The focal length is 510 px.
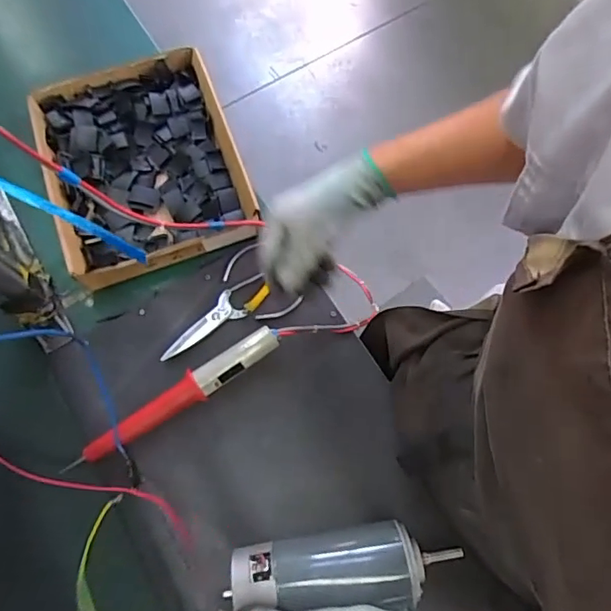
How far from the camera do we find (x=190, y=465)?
0.583m

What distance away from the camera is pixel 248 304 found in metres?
0.659

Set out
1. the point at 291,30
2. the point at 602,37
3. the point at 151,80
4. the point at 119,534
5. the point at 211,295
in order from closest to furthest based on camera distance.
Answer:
the point at 602,37, the point at 119,534, the point at 211,295, the point at 151,80, the point at 291,30

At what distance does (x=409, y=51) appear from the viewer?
1.904m

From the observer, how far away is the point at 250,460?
58.8 centimetres

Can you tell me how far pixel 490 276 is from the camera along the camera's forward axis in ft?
4.841

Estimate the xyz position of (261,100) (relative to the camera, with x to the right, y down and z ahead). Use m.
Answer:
(-0.157, -0.731, 1.812)

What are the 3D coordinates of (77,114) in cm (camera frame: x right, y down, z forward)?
(-32.5, -27.1, 72.4)

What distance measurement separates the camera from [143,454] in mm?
586

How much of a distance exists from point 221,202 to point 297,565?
0.457 m

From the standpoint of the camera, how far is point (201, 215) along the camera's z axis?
69.4cm

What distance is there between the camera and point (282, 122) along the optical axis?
1.739m

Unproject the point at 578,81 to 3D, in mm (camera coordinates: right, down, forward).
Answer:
(110, -90, 205)

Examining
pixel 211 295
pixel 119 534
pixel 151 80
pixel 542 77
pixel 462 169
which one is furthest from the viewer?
pixel 151 80

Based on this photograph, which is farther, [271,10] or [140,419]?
[271,10]

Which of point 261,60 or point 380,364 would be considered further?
point 261,60

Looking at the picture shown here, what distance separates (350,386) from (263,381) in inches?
4.13

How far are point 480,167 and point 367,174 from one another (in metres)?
0.094

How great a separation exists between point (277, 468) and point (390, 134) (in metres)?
1.432

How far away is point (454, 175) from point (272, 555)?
0.412m

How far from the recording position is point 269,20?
2.003 m

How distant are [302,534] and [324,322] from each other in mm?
249

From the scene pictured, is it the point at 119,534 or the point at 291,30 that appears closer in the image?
the point at 119,534
